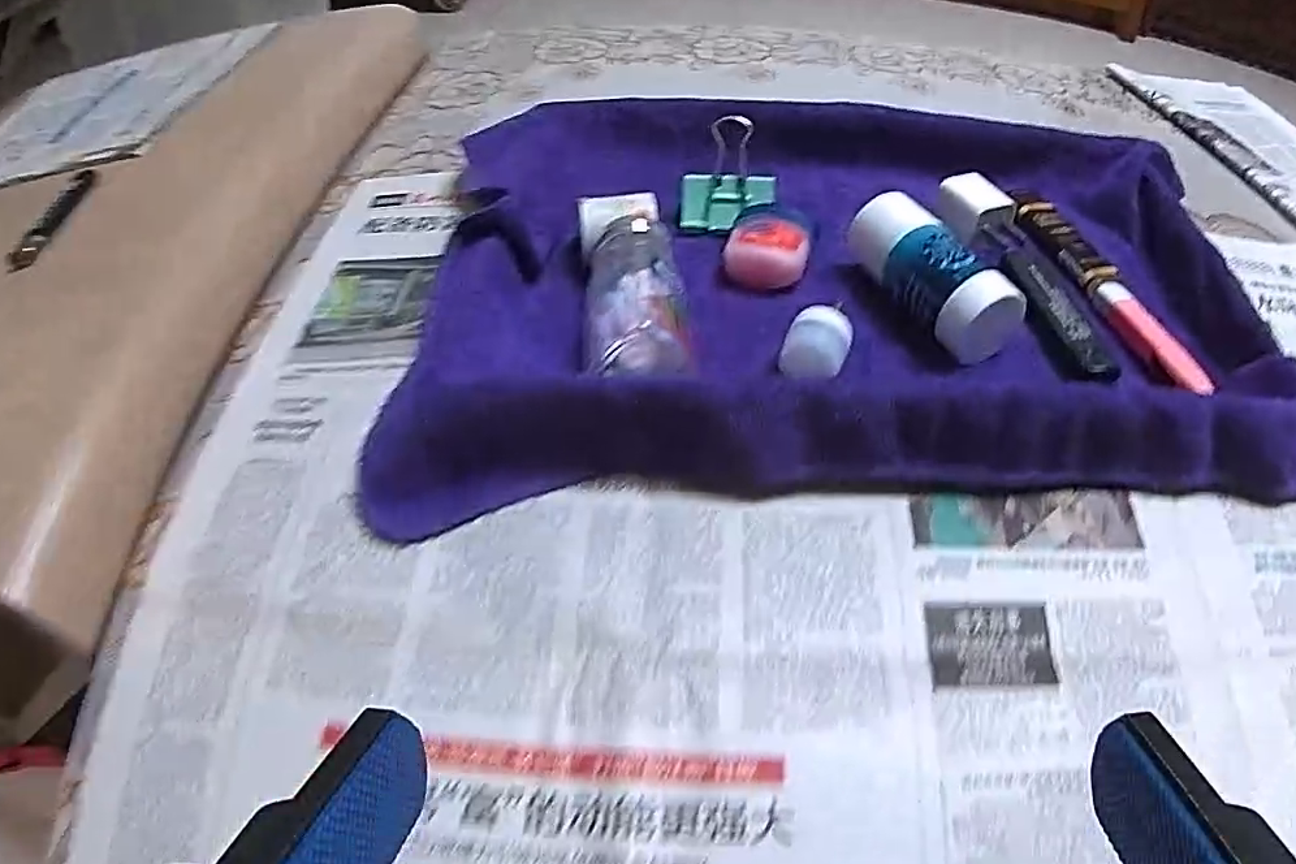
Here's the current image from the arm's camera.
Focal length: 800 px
Operator: Measured horizontally, which is nearer the left border of the photo: the white charger or the pink jar?
[1] the pink jar
[2] the white charger
Robot: [1] the pink jar
Operator: Which way should the camera pan to push the white charger out of the frame as quickly as possible: left or right?
[1] left
[2] right
Robot: [1] left
